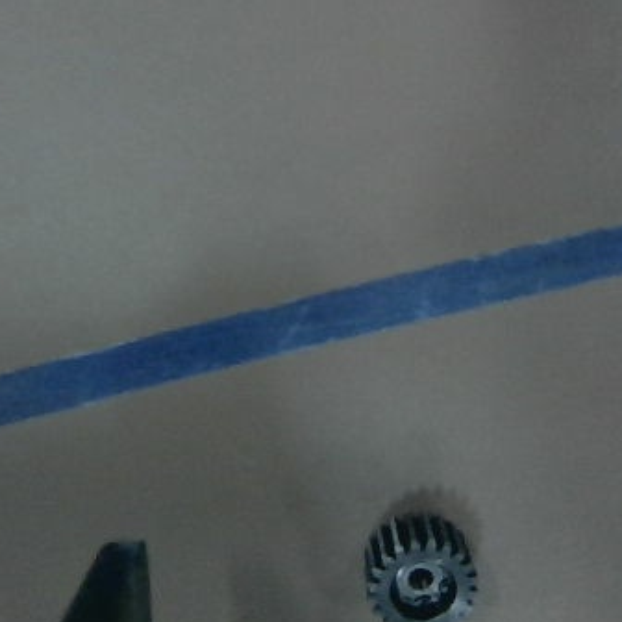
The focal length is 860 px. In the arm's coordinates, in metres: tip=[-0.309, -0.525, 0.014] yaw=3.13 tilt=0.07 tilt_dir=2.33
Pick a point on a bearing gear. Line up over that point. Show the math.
Bearing gear: pixel (422, 580)
Spot straight below the gripper: (389, 525)
Offset right in the picture ≈ 0.006 m
Offset up in the picture ≈ -0.012 m
Picture right, in the arm's axes = (cos(yaw), sin(yaw)) = (cos(3.13), sin(3.13)) = (-1.000, 0.012)
Picture up, in the arm's axes = (-sin(yaw), cos(yaw)) = (-0.012, -1.000)
Move = offset right × picture right + offset up × picture up = 0.006 × (-1.000, 0.012) + (-0.012) × (-0.012, -1.000) = (-0.006, 0.012) m
Target = tip + move = (-0.309, -0.525) + (-0.006, 0.012) = (-0.315, -0.513) m
Distance to move = √((-0.006)² + 0.012²) = 0.013 m
Lined up to begin with (within 0.02 m)? 0.013 < 0.02, so yes
